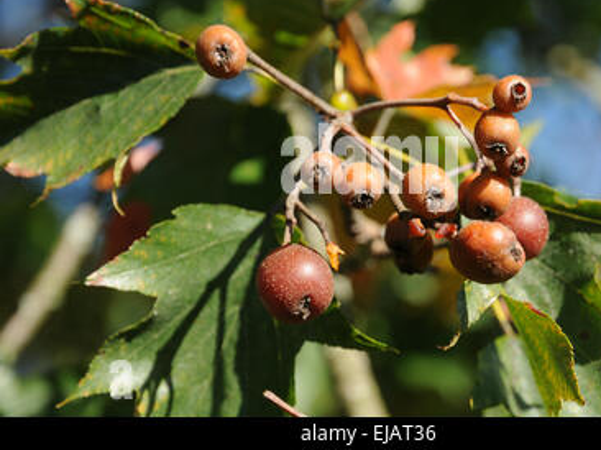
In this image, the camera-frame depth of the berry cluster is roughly 160 mm.
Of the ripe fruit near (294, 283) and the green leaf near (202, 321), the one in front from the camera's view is the ripe fruit.
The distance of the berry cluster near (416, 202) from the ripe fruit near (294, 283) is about 24 mm.
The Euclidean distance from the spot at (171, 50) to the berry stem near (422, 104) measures 51 mm.
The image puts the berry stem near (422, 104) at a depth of 171 mm.
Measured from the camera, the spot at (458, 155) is 199 mm away.
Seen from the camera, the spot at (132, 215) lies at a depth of 213 mm.
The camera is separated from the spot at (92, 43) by 186 mm.
